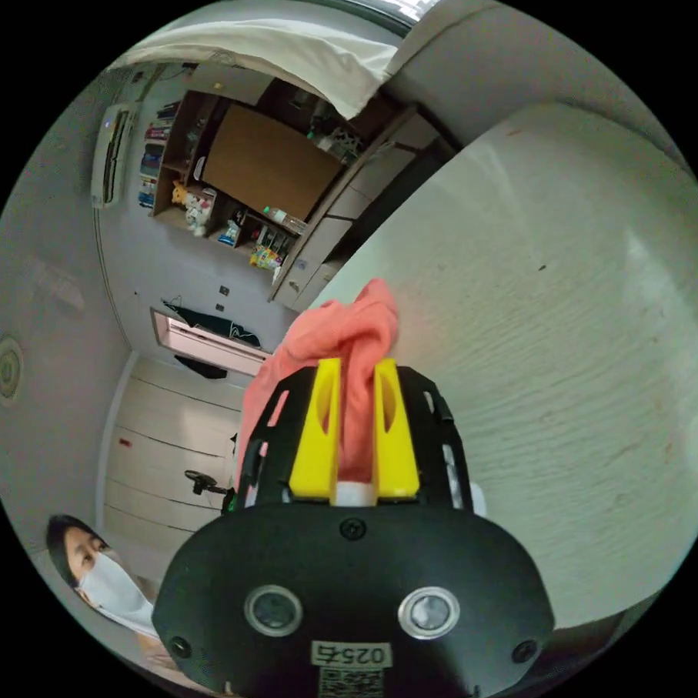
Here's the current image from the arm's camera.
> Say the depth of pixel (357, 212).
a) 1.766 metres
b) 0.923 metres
b) 0.923 metres
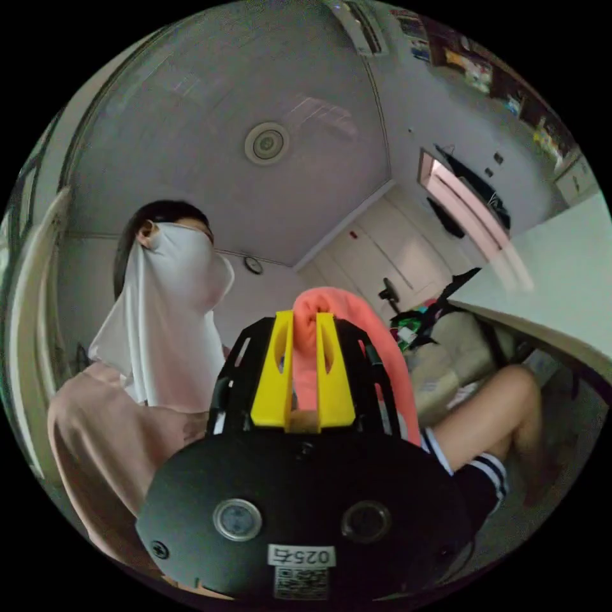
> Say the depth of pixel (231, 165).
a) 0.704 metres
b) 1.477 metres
b) 1.477 metres
